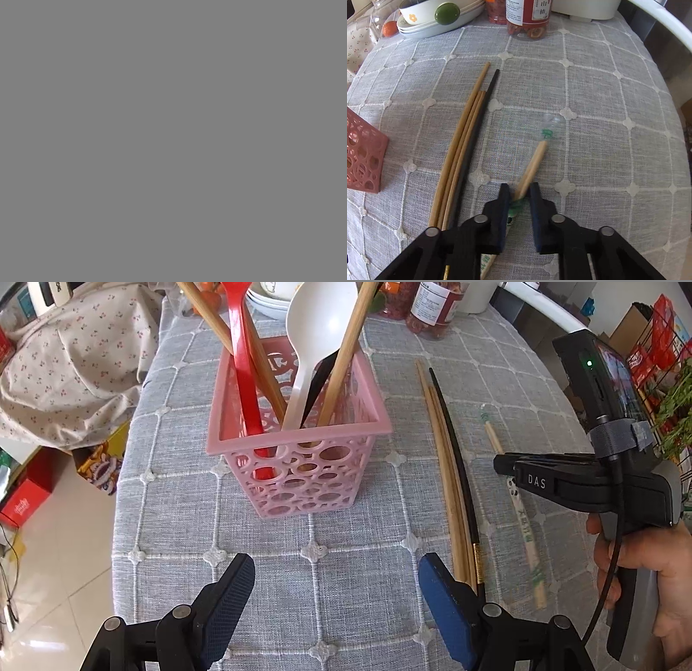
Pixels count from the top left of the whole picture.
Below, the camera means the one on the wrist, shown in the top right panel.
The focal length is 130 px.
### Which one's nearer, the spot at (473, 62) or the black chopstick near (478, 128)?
The black chopstick near (478, 128)

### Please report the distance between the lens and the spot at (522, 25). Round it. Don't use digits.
Fifteen centimetres

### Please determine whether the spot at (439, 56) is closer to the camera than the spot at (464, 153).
No

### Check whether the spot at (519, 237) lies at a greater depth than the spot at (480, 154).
No

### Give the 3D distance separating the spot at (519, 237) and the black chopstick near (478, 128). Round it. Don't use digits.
Ten centimetres

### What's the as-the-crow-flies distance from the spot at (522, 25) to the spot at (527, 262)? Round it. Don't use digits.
Twenty-five centimetres

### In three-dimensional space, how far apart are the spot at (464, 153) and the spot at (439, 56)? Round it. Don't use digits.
Fifteen centimetres

